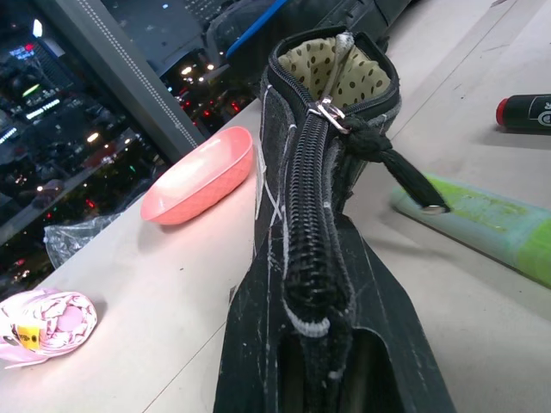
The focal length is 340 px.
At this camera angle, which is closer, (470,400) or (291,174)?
(291,174)

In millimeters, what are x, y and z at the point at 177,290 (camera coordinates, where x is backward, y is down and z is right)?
(-262, 63, -76)

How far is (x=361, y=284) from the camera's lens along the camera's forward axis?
66 millimetres

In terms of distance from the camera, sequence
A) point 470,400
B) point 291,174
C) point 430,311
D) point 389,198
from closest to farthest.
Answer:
point 291,174
point 470,400
point 430,311
point 389,198

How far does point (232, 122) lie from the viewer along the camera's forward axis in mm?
605

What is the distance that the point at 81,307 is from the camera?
282mm

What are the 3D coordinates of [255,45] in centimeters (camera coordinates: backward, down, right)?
(-39.4, -18.9, -2.4)

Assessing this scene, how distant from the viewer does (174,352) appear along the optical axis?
20.4cm

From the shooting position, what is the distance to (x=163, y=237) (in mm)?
373

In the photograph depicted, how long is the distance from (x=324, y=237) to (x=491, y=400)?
0.085 metres

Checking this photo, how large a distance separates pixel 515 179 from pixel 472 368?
0.097 m

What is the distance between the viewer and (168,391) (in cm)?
18.0

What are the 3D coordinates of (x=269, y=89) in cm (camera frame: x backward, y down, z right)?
(-11.9, -4.2, -0.3)

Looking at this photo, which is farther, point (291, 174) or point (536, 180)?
point (536, 180)

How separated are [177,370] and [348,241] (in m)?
0.157

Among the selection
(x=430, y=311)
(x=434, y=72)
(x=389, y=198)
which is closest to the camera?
(x=430, y=311)

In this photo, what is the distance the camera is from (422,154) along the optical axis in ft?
0.721

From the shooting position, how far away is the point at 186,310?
23.3 centimetres

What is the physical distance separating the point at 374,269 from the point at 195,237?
272mm

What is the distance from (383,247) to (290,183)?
0.117 metres

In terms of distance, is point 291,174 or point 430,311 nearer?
point 291,174

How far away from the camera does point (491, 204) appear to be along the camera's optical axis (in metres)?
0.143
